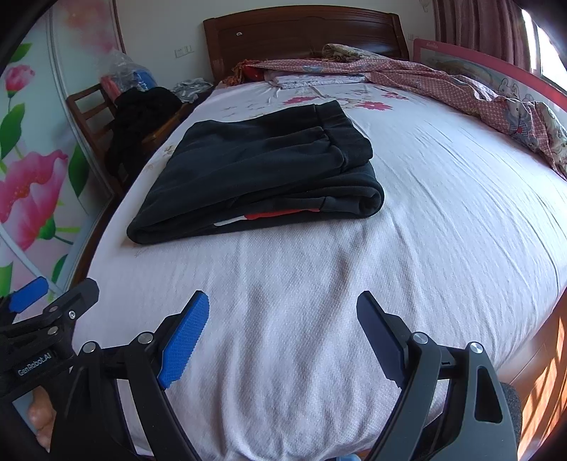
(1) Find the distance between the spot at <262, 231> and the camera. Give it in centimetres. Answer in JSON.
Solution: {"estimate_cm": 20.6}
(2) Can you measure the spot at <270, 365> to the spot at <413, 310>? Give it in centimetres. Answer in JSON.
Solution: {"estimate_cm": 11.2}
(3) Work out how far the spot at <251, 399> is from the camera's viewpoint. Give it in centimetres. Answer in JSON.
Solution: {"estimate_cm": 11.2}
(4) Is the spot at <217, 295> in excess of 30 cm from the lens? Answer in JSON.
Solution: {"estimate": false}
